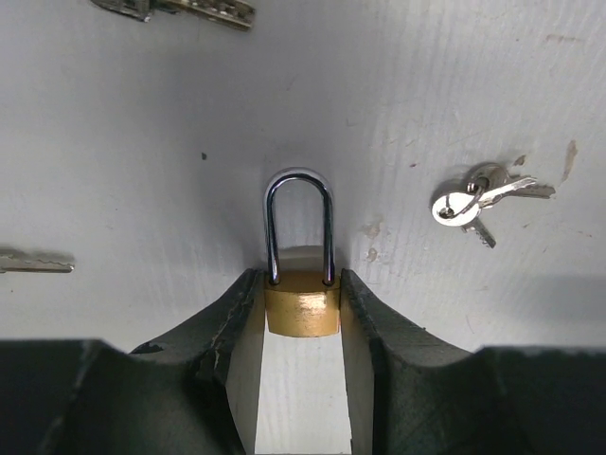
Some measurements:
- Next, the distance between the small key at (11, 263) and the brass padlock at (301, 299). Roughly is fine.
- about 11 cm
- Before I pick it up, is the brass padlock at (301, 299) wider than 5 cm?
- no
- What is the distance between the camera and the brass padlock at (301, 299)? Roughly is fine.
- about 14 cm
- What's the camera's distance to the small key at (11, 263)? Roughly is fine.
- about 14 cm
